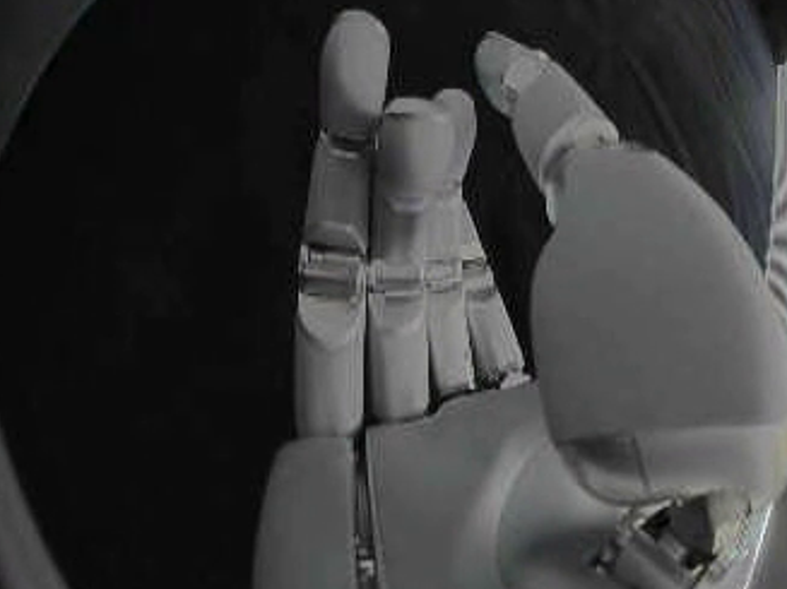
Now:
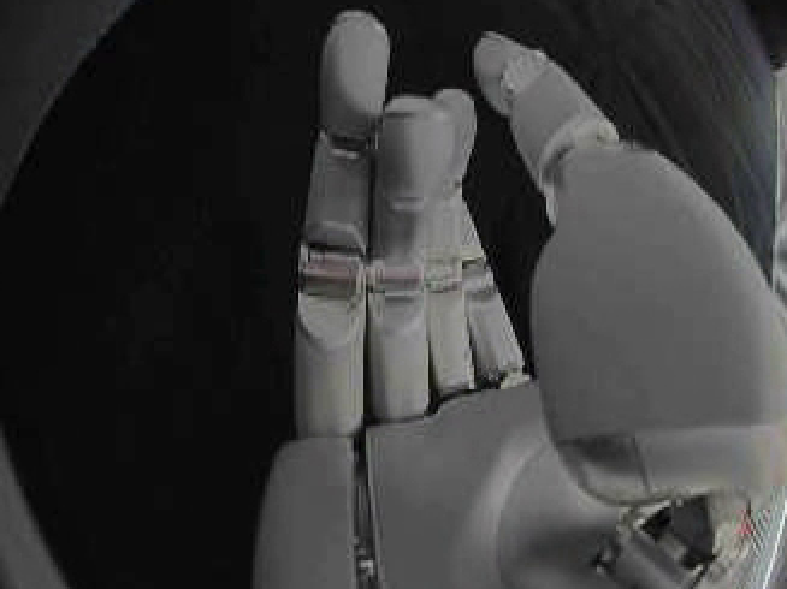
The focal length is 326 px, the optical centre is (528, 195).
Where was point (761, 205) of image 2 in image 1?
[759, 200]
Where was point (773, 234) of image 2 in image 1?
[769, 229]
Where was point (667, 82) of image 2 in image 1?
[670, 70]
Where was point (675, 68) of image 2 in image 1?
[677, 56]
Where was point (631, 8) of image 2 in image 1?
out of view
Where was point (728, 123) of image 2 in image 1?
[728, 115]
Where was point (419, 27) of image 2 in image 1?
[422, 0]
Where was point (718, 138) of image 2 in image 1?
[718, 129]
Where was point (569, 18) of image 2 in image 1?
out of view
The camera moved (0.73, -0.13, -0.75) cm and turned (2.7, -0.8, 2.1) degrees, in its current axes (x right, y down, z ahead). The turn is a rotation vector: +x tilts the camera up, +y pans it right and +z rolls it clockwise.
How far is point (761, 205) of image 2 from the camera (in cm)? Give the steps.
In image 1: (759, 200)
Lens distortion: too large to triangulate
Estimated depth ≈ 143.8 cm
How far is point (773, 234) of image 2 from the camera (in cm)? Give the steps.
In image 1: (769, 229)
Lens distortion: too large to triangulate
Estimated depth ≈ 152.2 cm
